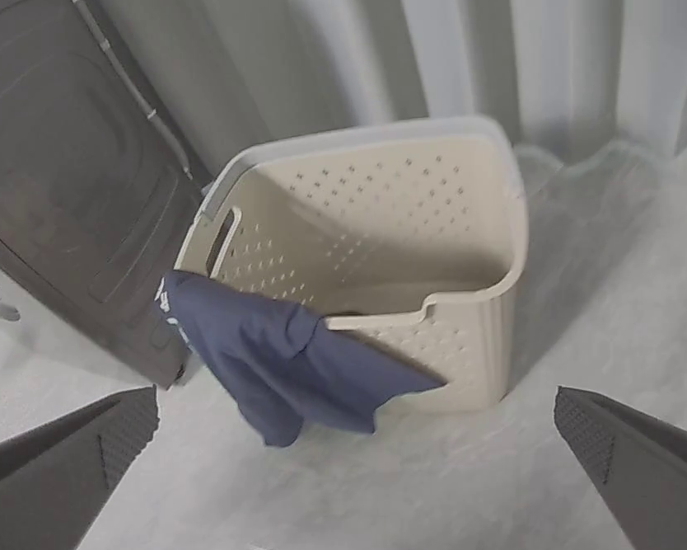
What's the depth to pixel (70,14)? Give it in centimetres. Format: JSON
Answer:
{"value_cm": 52.8}
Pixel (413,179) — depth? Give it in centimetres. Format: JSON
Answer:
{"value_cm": 56.8}
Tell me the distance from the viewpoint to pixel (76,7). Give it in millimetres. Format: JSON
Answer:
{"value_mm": 535}
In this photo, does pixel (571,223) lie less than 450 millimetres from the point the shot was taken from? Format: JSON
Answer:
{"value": false}
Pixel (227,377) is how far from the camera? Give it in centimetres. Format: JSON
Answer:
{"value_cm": 48.6}
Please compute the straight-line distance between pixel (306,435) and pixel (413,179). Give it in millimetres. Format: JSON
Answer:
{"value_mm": 440}
